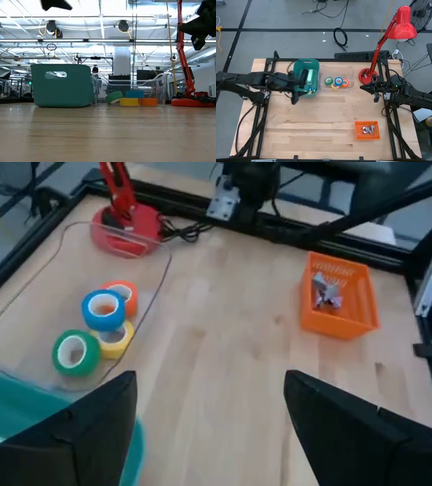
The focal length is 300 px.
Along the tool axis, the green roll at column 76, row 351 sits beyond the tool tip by 273 mm.
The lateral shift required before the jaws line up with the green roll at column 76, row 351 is 158 mm left.
